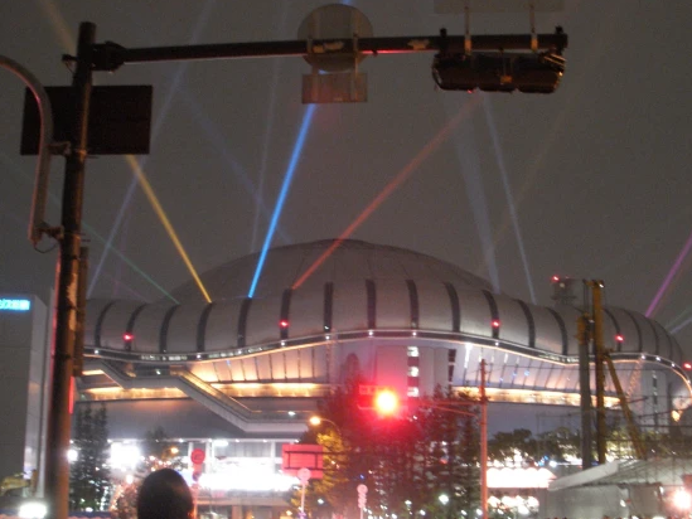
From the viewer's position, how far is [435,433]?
176ft

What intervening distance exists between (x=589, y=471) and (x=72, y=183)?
4327 cm

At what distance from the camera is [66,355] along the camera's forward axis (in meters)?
8.65

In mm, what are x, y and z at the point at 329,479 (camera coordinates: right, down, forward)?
(-948, 12754, 56670)

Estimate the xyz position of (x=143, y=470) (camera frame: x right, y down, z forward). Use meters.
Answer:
(-12.81, 13.33, 61.95)

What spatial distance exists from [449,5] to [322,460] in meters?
43.3

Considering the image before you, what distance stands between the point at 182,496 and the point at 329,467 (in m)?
52.3

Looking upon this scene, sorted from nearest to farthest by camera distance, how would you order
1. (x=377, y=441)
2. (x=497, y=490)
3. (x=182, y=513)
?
(x=182, y=513) < (x=377, y=441) < (x=497, y=490)

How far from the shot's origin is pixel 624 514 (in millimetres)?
44732

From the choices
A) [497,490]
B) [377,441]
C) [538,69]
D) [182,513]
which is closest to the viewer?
[182,513]

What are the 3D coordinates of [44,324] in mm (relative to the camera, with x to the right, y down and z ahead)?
(-22553, 4869, 73861)

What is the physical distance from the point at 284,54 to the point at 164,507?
216 inches

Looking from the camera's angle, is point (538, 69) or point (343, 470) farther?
point (343, 470)

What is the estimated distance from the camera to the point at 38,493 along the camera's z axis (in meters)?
60.8

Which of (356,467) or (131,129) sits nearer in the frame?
(131,129)

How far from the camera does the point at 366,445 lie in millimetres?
54805

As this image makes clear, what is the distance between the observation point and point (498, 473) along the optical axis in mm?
64833

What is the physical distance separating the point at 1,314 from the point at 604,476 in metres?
45.0

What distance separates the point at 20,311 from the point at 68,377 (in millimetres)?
66402

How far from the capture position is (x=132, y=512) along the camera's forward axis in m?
26.0

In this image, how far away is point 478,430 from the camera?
6241 cm

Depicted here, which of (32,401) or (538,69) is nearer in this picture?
(538,69)

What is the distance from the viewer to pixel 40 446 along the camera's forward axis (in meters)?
71.5
